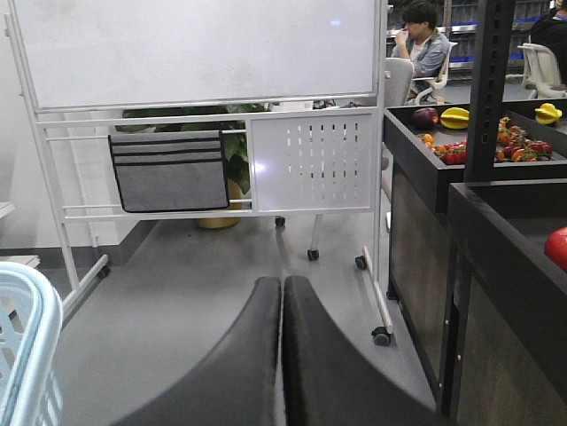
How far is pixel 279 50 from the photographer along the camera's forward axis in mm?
1444

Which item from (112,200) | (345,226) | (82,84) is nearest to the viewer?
(82,84)

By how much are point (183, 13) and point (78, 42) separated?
14.59 inches

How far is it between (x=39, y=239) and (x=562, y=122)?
2.24 meters

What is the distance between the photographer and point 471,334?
88.3 cm

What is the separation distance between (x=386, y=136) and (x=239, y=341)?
1.45 m

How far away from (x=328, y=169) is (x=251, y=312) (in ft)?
4.91

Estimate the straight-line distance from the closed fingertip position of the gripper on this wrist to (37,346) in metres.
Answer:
0.23

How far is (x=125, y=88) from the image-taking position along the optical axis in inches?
59.43

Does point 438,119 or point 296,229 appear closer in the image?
point 438,119

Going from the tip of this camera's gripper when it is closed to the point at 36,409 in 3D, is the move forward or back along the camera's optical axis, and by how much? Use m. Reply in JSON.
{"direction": "forward", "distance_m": 0.141}

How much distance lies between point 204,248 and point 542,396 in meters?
1.83

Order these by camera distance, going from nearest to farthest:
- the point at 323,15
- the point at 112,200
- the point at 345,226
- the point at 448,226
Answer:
the point at 448,226 → the point at 323,15 → the point at 112,200 → the point at 345,226

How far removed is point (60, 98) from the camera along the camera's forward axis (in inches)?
60.32

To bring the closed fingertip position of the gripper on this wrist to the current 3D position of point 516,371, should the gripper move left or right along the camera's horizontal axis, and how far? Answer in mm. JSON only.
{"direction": "right", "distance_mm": 373}

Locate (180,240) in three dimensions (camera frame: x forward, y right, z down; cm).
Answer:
(239.0, -55.4, 22.5)

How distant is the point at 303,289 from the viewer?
0.11 meters

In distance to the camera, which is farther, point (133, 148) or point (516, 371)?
point (133, 148)

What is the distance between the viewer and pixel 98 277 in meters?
2.04

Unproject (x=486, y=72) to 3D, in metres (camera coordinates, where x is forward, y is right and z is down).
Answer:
(0.791, 0.367, -0.229)

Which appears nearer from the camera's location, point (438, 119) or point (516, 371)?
point (516, 371)

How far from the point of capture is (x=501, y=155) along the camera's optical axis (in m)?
1.18

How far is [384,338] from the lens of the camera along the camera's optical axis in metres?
1.52

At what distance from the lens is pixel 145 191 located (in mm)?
1626

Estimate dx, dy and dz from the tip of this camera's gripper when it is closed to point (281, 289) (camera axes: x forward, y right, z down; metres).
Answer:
(-0.006, 0.000, -0.007)

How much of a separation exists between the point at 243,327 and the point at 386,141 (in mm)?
1448

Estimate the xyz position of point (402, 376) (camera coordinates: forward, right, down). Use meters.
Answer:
(1.383, 0.377, 0.555)
